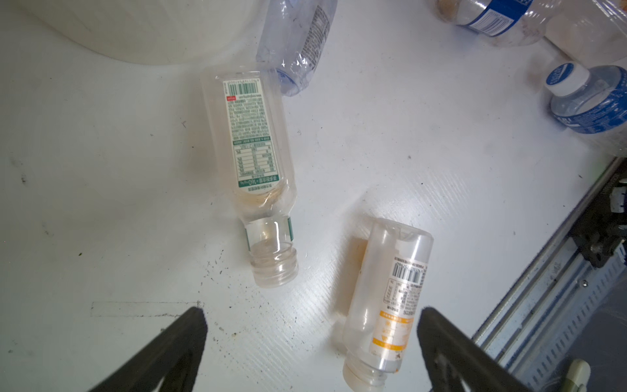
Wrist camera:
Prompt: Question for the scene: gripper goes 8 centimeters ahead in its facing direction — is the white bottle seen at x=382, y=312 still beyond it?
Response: no

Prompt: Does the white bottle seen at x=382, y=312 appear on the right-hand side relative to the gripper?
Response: yes

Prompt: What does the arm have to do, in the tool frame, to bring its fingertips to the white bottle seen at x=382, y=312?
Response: right: 5.9 centimeters / down: 8.0 centimeters / forward: 6.2 centimeters

